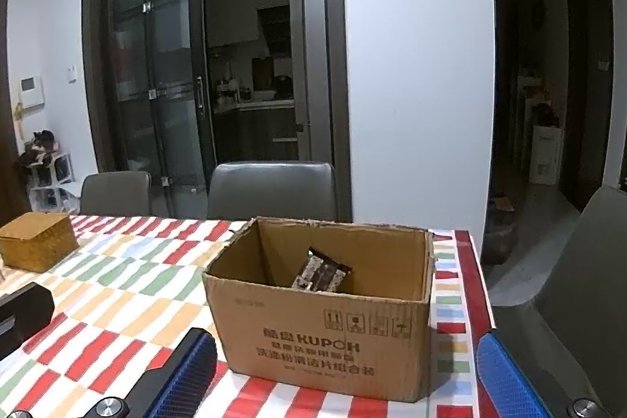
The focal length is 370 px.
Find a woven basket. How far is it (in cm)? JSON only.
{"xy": [36, 239], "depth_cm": 62.2}
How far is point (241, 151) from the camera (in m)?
3.723
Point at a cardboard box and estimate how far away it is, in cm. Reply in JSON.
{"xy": [359, 339], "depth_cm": 33.7}
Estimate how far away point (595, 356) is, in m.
0.593
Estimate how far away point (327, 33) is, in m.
1.329
